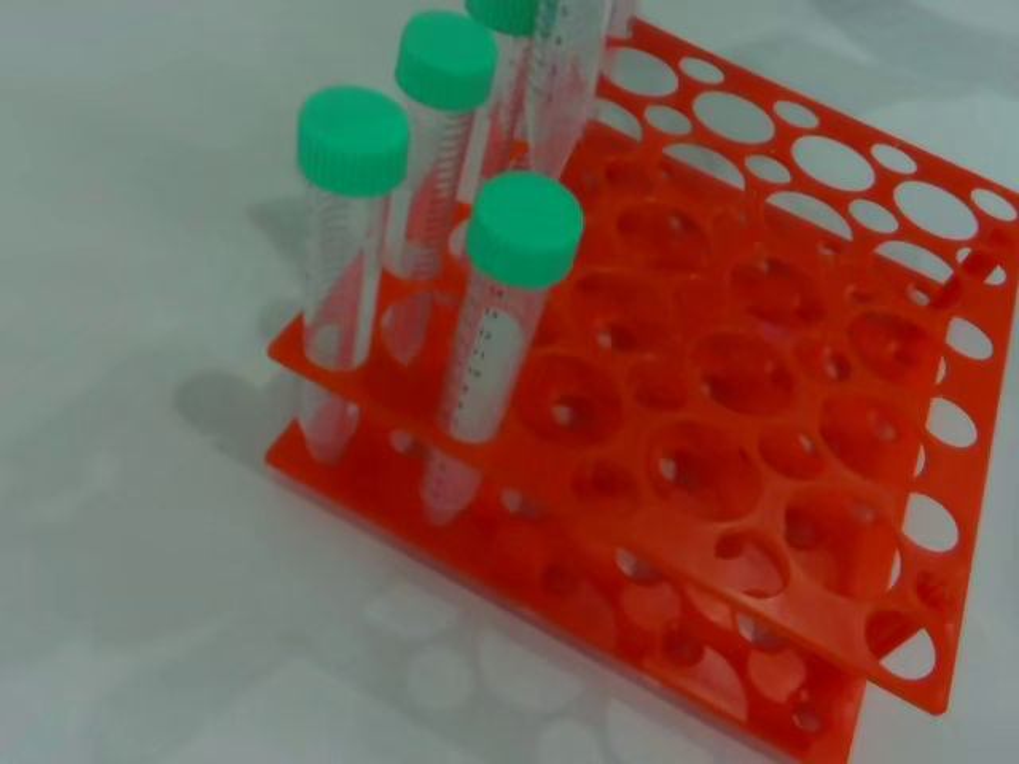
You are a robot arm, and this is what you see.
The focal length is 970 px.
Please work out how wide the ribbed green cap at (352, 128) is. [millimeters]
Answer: 19
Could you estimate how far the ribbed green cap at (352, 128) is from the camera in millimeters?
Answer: 169
